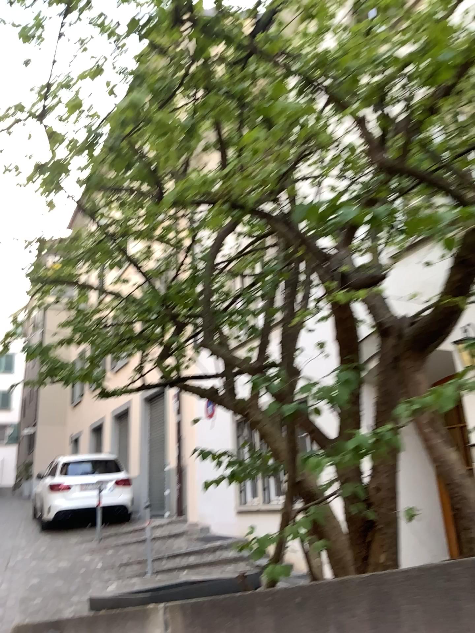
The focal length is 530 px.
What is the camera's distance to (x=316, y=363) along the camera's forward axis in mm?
2996

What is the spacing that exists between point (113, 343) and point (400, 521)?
1524 millimetres

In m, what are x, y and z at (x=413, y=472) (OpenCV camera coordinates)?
(0.54, 0.49, 1.64)

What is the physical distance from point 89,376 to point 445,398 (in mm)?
1989

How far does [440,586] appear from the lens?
103 centimetres

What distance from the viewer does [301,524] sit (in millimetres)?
2023

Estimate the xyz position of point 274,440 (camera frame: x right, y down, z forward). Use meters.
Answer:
(0.15, 0.54, 2.27)

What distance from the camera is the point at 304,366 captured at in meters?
3.01

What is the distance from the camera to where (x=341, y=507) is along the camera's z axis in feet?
6.09

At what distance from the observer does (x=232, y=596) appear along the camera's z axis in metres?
1.45

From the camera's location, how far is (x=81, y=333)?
248 centimetres

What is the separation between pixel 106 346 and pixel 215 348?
1.99ft

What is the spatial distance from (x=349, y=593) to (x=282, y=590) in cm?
23

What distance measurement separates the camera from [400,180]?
6.15ft

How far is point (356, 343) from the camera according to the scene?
176 cm

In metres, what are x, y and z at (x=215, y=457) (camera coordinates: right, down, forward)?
(-0.10, 0.64, 2.38)
